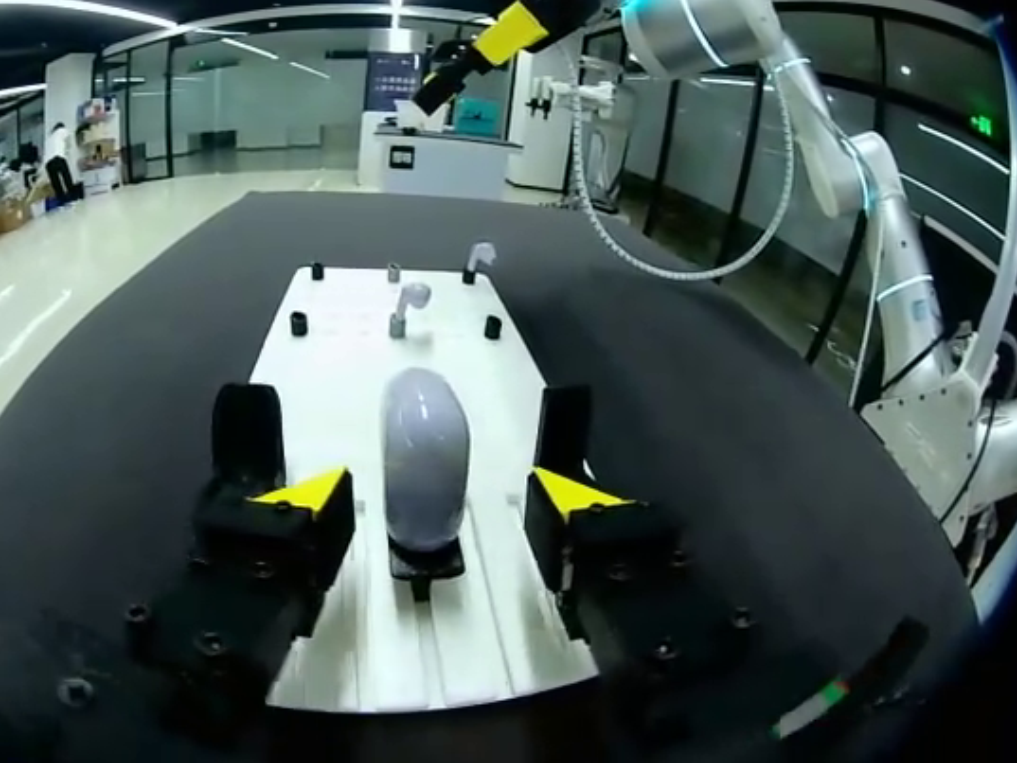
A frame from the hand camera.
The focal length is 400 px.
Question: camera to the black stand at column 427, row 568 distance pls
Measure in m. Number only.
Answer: 0.095

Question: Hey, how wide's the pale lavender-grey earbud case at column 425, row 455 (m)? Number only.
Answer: 0.020

